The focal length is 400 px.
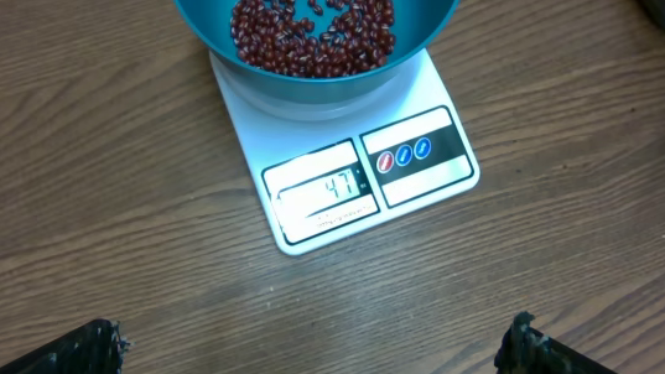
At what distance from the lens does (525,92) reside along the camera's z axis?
0.325 metres

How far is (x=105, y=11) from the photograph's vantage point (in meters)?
0.326

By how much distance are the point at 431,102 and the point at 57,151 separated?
279 millimetres

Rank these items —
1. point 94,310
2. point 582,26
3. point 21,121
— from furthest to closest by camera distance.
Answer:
point 582,26
point 21,121
point 94,310

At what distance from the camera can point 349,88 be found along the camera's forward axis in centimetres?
22.5

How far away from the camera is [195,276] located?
27.4 cm

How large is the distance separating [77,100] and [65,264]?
0.413ft

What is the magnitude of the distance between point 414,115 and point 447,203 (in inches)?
2.69

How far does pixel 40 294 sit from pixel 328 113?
23.4 centimetres

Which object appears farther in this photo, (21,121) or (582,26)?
(582,26)

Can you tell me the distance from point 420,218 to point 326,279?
0.081m

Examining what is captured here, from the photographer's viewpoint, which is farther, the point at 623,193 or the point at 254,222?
the point at 623,193

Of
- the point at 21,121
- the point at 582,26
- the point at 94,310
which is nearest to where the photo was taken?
the point at 94,310

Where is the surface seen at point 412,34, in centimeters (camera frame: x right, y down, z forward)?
(5.2, -9.9, 26.6)

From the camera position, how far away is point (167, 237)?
280mm

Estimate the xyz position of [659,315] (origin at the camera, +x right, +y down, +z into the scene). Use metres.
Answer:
(0.228, 0.090, 0.284)

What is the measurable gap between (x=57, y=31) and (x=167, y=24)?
89 mm

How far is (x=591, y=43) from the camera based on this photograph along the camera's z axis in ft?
1.114

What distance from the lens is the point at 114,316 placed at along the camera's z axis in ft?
0.866

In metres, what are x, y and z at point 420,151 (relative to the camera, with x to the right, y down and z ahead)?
(0.062, -0.025, 0.287)

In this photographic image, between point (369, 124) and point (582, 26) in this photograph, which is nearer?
point (369, 124)

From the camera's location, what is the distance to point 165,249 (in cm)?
27.8

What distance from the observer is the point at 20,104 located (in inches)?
11.85
